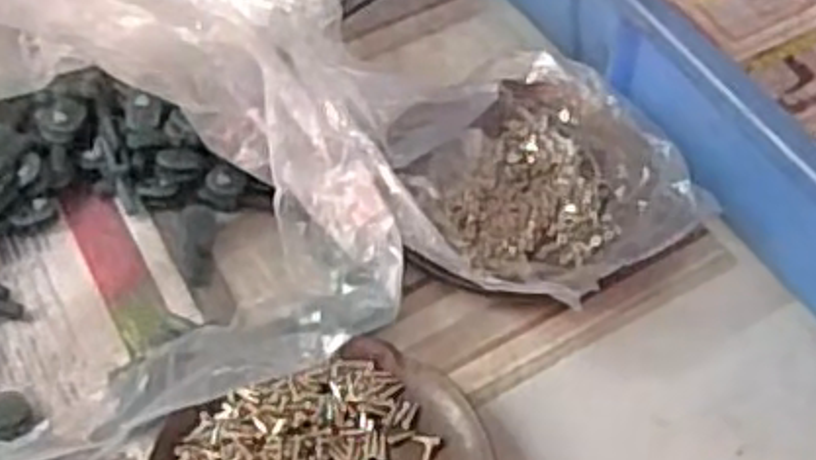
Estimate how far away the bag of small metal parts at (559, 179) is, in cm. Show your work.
Opposite edges: (402, 239), (684, 164)
Real size: about 11.9 cm
Size in pixels = sqrt((684 - 402)^2 + (239 - 164)^2) = 292 px
Focal length: about 1110 px
Depth = focal length * real size / size in pixels = 1110 * 11.9 / 292 = 45.2 cm
